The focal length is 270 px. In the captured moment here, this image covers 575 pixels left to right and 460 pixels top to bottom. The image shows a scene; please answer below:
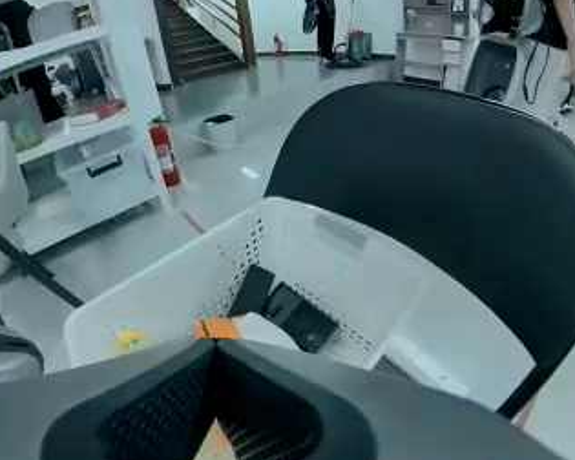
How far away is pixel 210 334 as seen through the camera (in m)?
0.308

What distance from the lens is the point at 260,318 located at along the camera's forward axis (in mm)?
324

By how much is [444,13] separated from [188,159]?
136.26 inches

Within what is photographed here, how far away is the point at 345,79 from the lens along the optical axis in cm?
288.2

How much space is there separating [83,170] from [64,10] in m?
0.810

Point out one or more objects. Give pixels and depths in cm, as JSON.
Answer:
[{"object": "basket", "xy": [336, 256], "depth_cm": 39.3}]

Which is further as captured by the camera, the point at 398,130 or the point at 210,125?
the point at 210,125

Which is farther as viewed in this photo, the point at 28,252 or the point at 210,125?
the point at 210,125

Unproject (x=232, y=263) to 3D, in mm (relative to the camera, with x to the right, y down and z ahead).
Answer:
(-84, 54, 426)

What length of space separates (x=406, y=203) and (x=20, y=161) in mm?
1339

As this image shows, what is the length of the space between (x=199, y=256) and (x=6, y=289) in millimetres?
1472

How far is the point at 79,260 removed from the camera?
1.166 meters

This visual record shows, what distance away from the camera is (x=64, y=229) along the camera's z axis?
1103mm

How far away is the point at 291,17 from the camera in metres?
4.032

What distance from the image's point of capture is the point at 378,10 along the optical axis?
320.5cm

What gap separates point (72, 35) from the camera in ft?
2.377

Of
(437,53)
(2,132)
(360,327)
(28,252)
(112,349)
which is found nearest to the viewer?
(112,349)

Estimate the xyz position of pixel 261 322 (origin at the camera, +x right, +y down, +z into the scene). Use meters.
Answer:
(-0.027, 0.108, 0.319)
